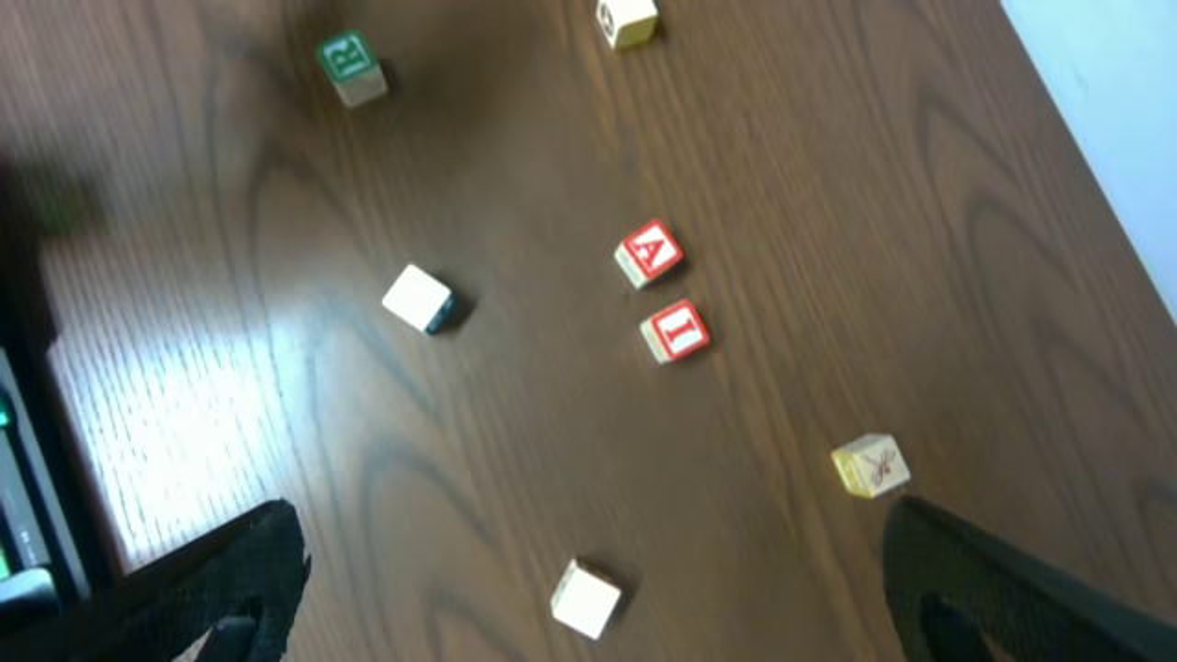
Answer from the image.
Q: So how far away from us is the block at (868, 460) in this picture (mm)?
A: Close to 379 mm.
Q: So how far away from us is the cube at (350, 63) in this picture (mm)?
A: Close to 374 mm.
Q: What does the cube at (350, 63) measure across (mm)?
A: I'd estimate 30 mm.
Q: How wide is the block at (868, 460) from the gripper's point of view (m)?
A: Around 0.039 m across.
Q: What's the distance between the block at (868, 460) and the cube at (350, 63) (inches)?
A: 16.3 in
